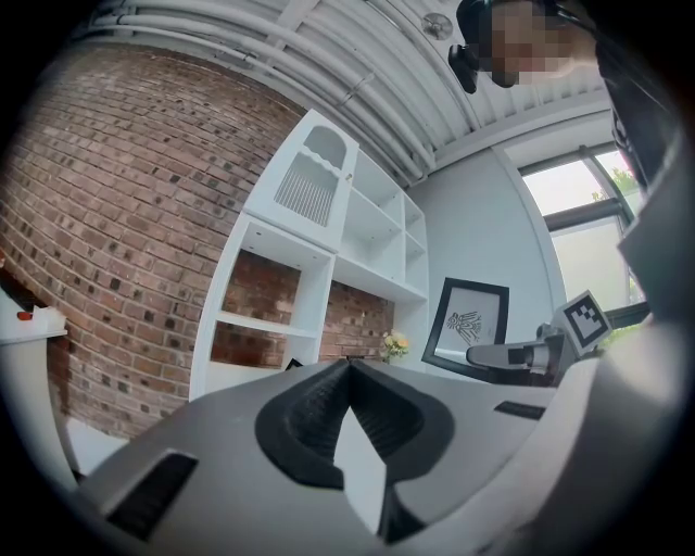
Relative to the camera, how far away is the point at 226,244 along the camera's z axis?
315 millimetres

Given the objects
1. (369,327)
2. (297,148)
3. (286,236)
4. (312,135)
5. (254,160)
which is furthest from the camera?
(369,327)

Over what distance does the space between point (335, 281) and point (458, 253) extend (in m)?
0.955

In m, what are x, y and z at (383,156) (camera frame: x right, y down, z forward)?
(0.338, -1.082, 1.271)

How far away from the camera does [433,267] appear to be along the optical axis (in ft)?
3.980

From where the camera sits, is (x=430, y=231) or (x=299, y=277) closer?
(x=299, y=277)

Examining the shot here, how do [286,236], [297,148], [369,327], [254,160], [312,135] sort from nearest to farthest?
1. [286,236]
2. [297,148]
3. [312,135]
4. [254,160]
5. [369,327]

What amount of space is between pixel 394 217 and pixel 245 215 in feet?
2.564

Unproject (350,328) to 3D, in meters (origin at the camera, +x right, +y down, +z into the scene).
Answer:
(0.021, 0.292, 0.891)

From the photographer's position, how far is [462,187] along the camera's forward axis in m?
1.202

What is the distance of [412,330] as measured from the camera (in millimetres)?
911

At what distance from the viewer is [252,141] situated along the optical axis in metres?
0.648

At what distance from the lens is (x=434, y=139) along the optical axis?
1.286m

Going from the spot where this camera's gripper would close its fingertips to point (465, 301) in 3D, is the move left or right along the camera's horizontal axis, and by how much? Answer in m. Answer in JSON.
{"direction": "right", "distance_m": 0.183}

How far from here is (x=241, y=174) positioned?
610 millimetres

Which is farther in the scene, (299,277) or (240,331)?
(299,277)

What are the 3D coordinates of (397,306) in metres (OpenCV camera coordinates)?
(0.339, 0.200, 1.041)

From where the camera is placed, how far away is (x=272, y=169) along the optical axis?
1.293 feet

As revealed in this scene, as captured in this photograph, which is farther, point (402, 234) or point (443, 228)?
point (443, 228)

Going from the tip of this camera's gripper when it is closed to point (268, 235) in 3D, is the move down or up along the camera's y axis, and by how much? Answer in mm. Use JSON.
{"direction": "up", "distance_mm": 165}

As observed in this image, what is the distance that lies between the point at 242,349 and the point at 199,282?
0.960ft

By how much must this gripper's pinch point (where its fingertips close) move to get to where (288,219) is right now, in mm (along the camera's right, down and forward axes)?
(-161, -203, 298)

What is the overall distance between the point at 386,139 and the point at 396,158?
23.8 cm

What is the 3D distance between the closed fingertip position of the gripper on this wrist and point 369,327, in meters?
0.935

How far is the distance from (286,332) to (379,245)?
0.713 meters

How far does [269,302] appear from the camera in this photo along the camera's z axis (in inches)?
24.90

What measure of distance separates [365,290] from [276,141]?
1001 millimetres
